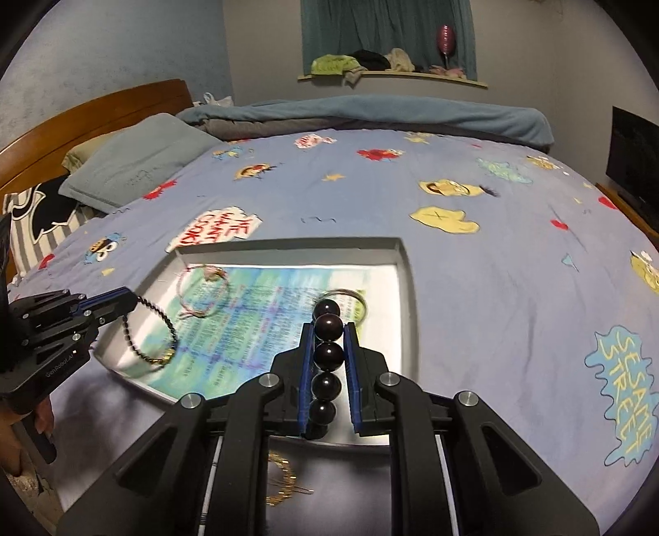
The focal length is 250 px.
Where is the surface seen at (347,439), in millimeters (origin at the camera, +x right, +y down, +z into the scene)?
(13, 104, 131)

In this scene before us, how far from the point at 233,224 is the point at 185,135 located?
0.901 m

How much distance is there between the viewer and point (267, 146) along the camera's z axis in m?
0.819

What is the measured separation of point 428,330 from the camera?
0.648 feet

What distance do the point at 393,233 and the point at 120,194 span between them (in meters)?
0.788

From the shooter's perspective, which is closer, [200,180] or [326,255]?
[326,255]

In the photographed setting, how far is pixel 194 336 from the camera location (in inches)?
8.78

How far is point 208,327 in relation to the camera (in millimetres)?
231

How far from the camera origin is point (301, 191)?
0.470 metres

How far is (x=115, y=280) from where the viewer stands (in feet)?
1.024

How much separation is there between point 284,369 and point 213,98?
2.299 meters

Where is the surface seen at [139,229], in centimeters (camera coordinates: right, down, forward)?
(-40.5, -8.8, 43.6)

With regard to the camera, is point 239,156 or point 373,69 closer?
point 239,156

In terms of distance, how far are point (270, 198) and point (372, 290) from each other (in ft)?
1.022

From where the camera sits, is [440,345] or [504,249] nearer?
[440,345]

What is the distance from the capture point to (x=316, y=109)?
3.051 feet

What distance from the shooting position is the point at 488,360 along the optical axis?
0.162 m

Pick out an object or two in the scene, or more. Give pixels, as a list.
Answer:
- small-bead bracelet (150,330)
